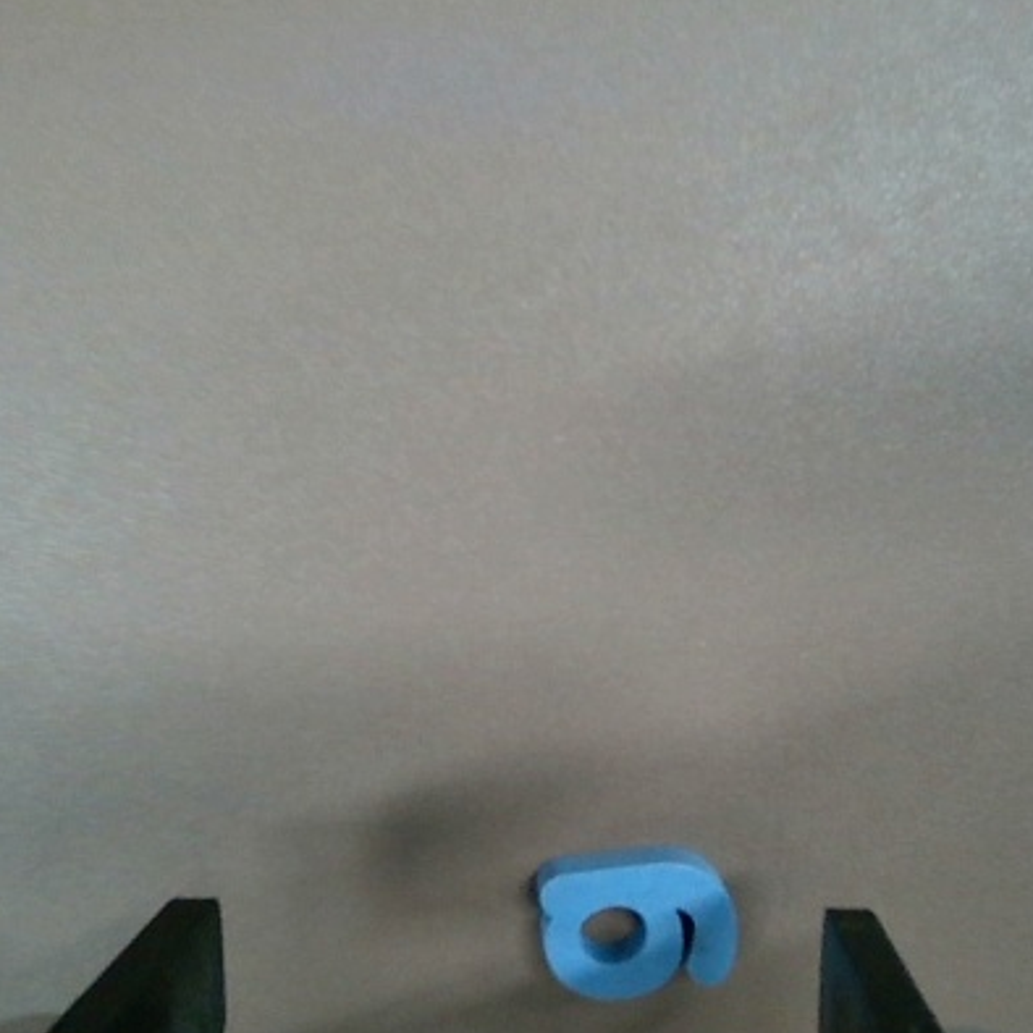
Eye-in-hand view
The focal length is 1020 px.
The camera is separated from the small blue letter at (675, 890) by 17.2 cm.
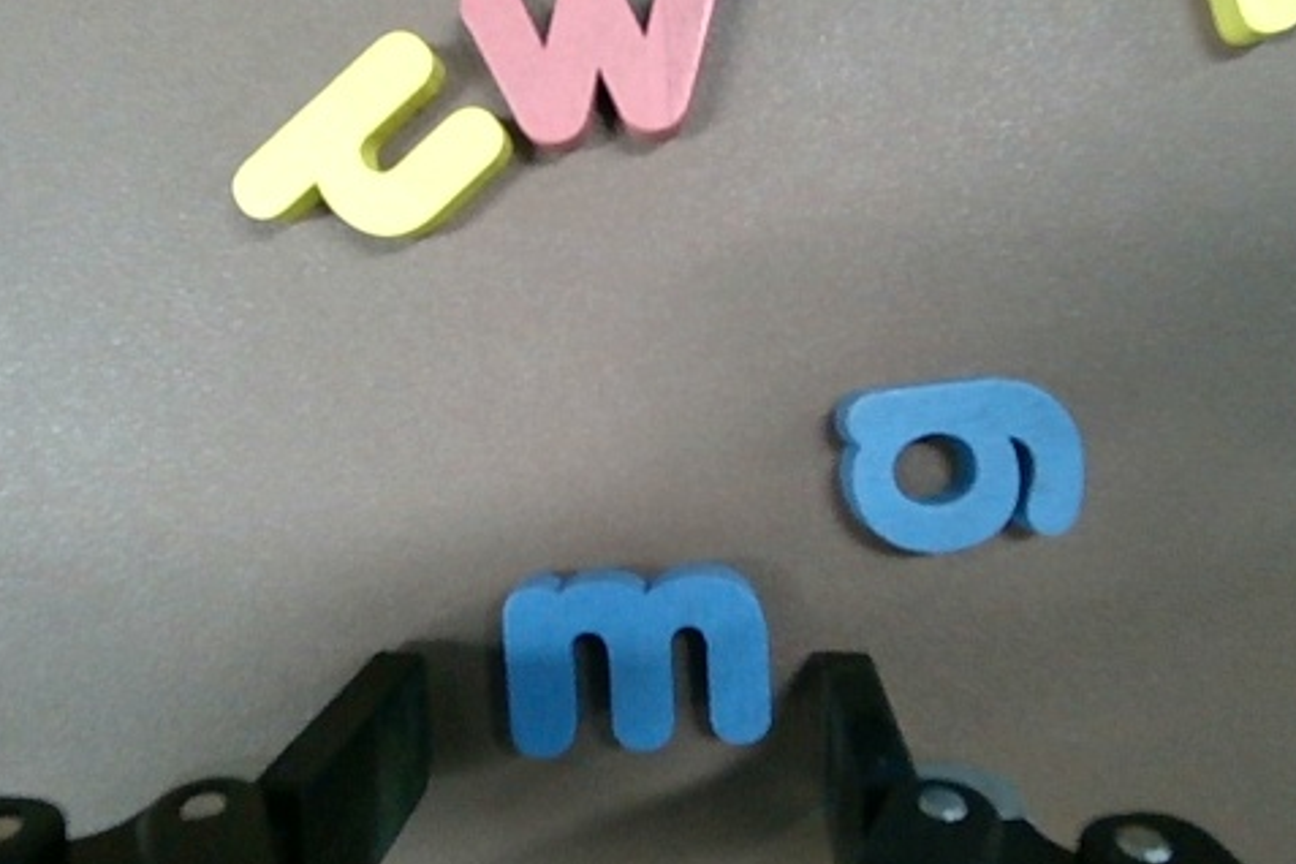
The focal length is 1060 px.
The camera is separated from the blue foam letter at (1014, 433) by 14.7 cm.
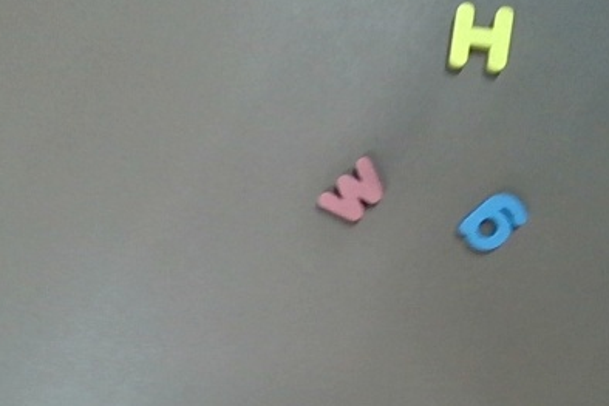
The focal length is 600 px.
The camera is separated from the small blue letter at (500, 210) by 32.5 cm.
